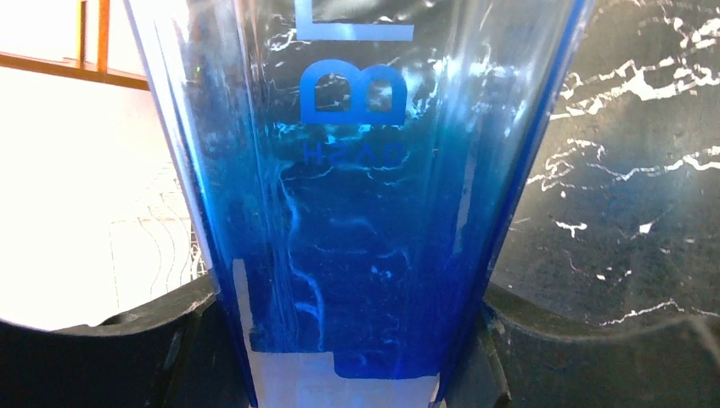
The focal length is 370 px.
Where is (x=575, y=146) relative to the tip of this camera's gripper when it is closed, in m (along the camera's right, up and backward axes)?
(0.131, 0.053, -0.062)

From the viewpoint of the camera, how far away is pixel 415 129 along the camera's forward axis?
0.203 ft

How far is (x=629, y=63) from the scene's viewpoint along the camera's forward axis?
0.630 feet

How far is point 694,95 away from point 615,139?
0.036m

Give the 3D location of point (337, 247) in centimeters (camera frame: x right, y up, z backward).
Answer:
(-0.3, -0.8, -7.3)

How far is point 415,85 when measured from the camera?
5.8 centimetres

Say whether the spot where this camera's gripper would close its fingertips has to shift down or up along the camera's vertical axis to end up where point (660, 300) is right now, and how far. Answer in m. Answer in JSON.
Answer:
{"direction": "down", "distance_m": 0.030}

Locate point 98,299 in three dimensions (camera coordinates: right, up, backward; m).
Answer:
(-0.399, -0.144, -0.568)

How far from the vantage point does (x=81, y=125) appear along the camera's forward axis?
1.742ft

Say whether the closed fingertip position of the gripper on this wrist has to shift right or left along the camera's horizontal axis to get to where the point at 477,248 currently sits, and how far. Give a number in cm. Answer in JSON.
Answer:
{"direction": "right", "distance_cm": 2.8}

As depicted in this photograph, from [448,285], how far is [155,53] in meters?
0.069

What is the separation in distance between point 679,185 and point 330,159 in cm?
20.3

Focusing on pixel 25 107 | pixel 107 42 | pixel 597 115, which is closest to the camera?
pixel 597 115

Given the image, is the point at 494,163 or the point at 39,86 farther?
the point at 39,86

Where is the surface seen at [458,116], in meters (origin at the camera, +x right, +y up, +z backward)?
(0.017, 0.015, -0.061)

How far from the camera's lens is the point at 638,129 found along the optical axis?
19.1 cm

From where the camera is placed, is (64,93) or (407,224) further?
(64,93)

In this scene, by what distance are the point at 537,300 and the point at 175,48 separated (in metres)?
0.240

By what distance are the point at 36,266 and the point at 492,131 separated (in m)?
0.660

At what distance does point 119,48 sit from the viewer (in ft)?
1.260

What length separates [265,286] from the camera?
0.078m

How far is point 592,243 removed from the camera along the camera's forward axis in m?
0.207

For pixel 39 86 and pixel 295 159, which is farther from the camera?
pixel 39 86

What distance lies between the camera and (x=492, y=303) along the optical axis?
8.3 cm

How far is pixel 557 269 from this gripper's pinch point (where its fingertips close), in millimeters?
146

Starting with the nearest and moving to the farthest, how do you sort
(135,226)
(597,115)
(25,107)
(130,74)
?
(597,115)
(130,74)
(25,107)
(135,226)
